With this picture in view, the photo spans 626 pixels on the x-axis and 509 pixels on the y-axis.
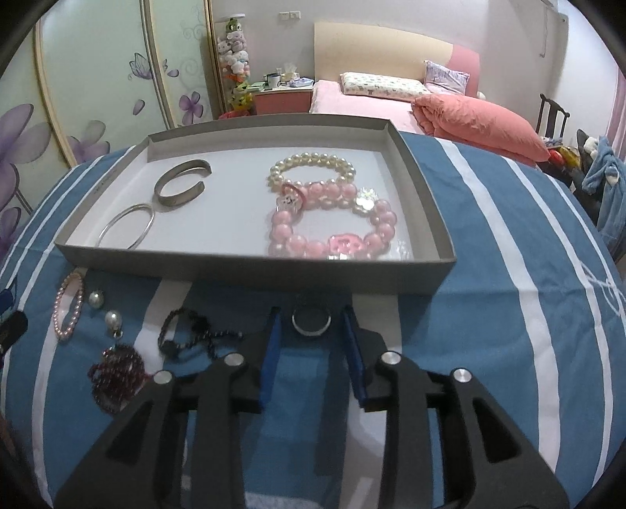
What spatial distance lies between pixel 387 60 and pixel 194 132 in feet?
6.43

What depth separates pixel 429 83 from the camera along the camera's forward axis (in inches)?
54.99

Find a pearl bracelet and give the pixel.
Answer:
[313,168]

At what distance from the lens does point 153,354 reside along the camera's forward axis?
109 mm

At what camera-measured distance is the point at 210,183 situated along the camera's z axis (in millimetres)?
208

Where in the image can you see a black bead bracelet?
(192, 333)

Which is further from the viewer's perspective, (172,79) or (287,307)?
(172,79)

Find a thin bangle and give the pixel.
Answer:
(127, 227)

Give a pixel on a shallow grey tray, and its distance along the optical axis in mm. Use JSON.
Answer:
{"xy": [254, 270], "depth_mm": 119}

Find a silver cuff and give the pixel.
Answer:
[182,188]

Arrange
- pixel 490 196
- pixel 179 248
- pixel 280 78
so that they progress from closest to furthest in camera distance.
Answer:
pixel 179 248, pixel 490 196, pixel 280 78

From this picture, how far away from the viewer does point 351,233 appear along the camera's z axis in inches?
5.94

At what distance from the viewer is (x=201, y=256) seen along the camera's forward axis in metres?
0.11

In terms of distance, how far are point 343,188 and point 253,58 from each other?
2129mm

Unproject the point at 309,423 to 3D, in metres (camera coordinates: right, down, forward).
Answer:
(-0.001, 0.078, 0.092)

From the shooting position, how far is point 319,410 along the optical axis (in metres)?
0.10

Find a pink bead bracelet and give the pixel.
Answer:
(333, 223)

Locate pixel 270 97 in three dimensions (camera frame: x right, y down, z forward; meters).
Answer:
(-0.313, -1.191, 1.512)

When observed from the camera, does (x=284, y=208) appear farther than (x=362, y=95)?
No

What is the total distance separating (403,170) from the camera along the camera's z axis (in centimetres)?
19.1

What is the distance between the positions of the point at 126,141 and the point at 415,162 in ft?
4.44

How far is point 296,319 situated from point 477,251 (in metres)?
0.14

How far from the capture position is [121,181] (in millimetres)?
217
